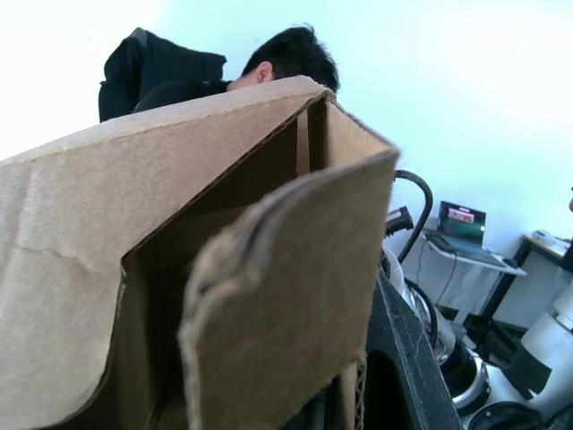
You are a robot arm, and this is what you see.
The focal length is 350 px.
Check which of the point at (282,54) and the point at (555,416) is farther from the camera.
The point at (282,54)
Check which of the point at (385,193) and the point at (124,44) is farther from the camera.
The point at (124,44)
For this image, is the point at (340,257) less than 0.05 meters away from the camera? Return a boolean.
False
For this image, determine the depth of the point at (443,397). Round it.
0.06 meters
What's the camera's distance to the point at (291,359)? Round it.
0.07 meters
